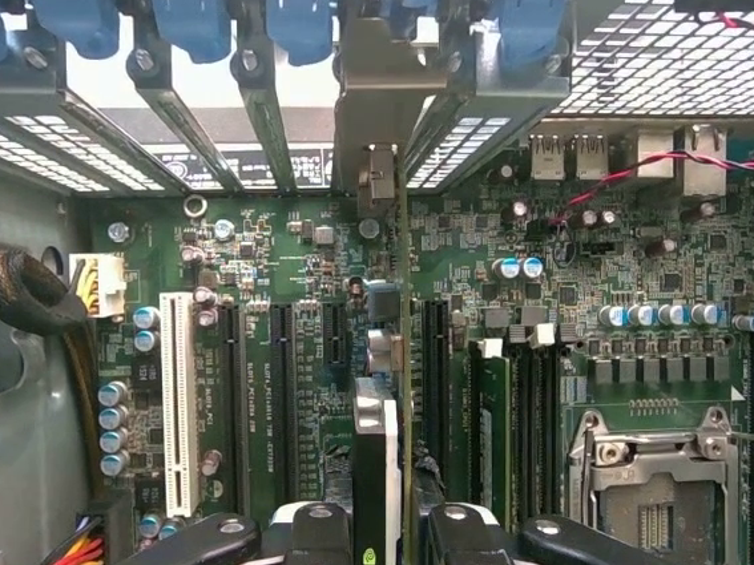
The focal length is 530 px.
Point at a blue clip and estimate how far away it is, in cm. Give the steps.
Location: (188, 17)
Edges: (157, 24), (230, 24)
Apparent size = 230 - 157 = 73 px
Real size: about 1.3 cm
Depth = focal length * real size / apparent size = 530 * 1.3 / 73 = 9.4 cm
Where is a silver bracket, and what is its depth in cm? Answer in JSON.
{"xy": [380, 112], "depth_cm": 11.6}
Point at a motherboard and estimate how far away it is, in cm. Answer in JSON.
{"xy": [673, 250], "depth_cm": 21.8}
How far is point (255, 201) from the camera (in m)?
0.211
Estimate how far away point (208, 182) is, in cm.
20.0
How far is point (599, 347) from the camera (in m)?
0.220
